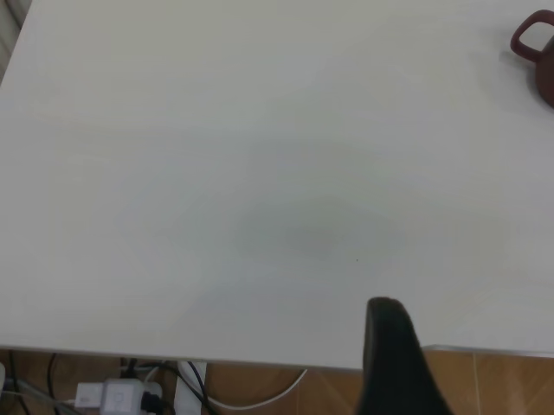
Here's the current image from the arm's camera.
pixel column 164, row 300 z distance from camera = 0.47 meters
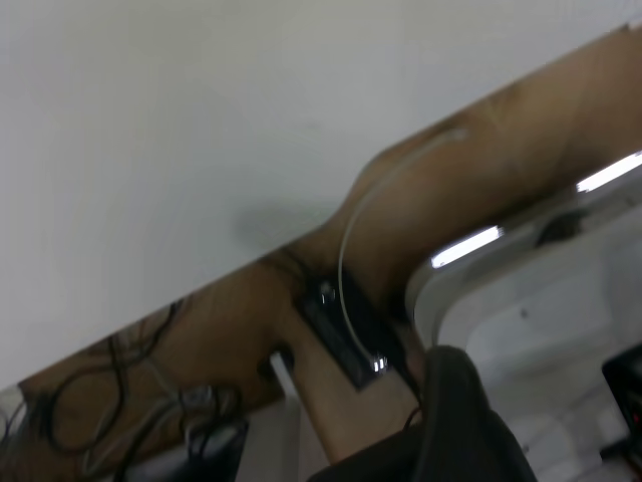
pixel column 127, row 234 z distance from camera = 0.41 meters
